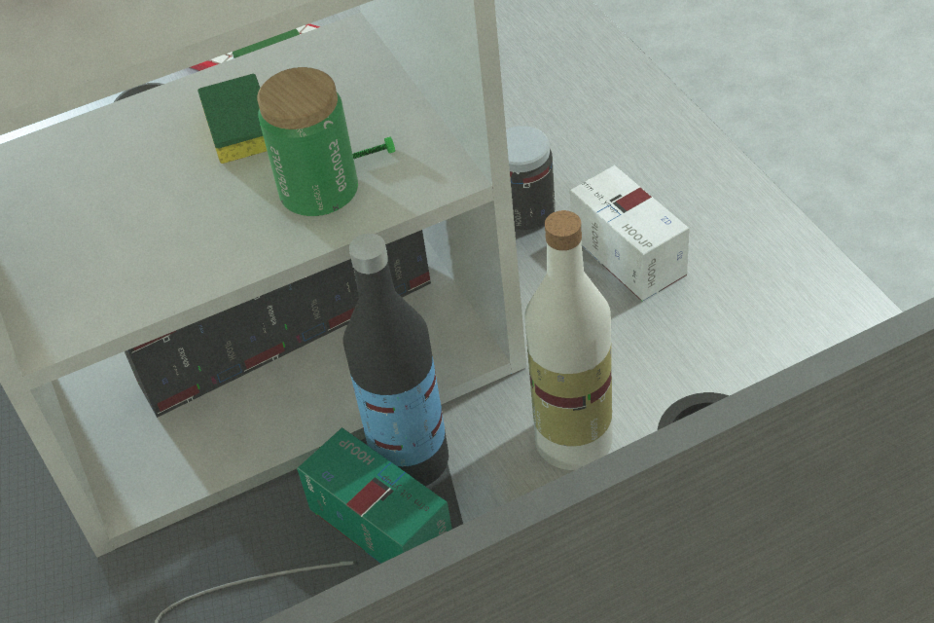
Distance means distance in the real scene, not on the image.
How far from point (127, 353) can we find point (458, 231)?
34.7cm

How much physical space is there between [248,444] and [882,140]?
6.380ft

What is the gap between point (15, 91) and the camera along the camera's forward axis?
0.96 m

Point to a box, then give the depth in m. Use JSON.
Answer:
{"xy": [371, 498], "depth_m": 1.245}

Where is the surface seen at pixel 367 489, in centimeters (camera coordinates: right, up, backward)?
(-9.1, -16.1, -125.3)

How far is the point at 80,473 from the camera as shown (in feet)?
4.25

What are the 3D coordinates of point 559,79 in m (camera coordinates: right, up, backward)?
(0.116, 0.290, -1.720)

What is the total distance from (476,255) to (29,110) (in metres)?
0.52

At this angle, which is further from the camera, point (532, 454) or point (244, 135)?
point (532, 454)

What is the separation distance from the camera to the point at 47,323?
1.16 m

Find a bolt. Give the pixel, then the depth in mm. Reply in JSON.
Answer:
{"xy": [377, 149], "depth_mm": 1250}

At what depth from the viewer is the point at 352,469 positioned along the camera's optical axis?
1.27 metres

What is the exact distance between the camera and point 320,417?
54.30 inches

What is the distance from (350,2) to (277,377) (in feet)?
1.67

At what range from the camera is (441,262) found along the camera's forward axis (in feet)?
4.94

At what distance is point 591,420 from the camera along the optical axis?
1279mm

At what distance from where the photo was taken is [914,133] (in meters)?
2.90

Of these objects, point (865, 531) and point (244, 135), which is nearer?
point (865, 531)

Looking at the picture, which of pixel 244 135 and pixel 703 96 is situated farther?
pixel 703 96
